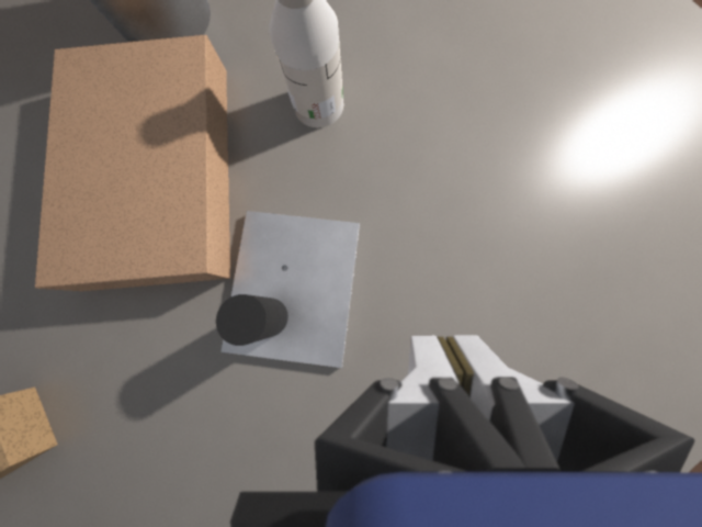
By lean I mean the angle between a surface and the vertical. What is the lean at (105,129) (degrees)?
90 deg
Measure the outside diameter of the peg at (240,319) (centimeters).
4 cm
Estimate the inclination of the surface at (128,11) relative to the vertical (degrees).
3 deg
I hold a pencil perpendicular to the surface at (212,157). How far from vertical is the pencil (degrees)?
89 deg
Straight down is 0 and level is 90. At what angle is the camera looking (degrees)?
9 deg
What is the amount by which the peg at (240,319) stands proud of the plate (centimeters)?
7 cm
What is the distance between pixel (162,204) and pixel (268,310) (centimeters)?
14 cm
